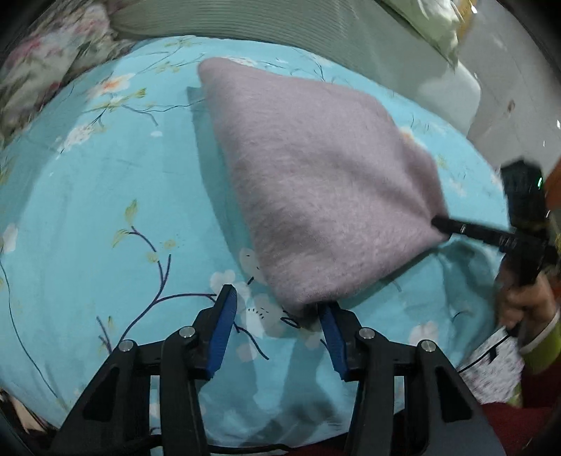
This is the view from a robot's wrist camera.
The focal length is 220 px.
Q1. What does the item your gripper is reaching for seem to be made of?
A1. It seems to be made of soft fabric.

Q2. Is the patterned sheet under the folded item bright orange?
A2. No, the patterned sheet is light blue.

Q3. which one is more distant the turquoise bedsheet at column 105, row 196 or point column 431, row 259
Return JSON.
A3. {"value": "point column 431, row 259"}

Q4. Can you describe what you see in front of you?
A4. Your black gripper fingers are at the near edge of a folded mauve-grey cloth item on a light blue sheet with a floral branch pattern, while another black gripper holds the cloth on the right beside a person's hand.

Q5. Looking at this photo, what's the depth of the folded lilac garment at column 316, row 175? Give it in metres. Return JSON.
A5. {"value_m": 0.131}

